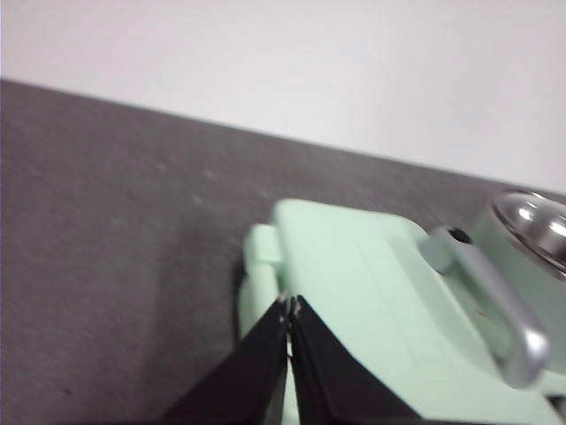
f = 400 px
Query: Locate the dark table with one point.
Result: (106, 230)
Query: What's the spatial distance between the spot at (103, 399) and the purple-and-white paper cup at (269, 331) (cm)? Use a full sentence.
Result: No purple-and-white paper cup in view, so I can't say.
